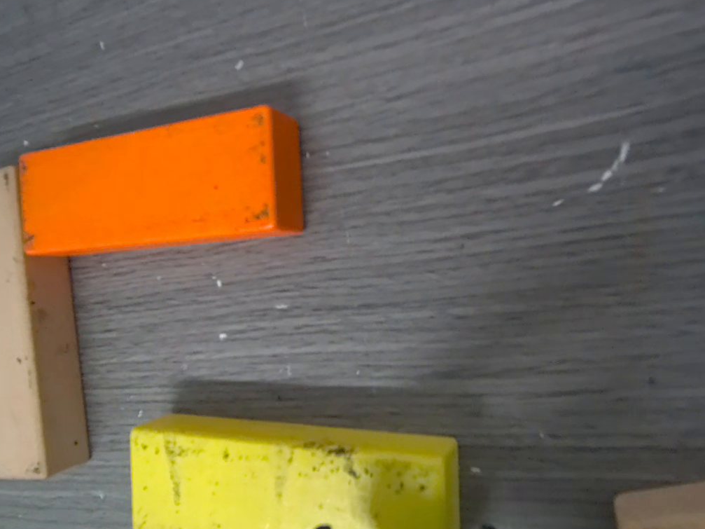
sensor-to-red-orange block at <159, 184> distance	13.4 cm
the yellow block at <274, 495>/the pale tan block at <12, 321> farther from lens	the pale tan block
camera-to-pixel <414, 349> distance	11.6 cm
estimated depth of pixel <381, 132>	12.0 cm
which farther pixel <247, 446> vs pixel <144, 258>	pixel <144, 258>
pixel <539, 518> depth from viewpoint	10.2 cm
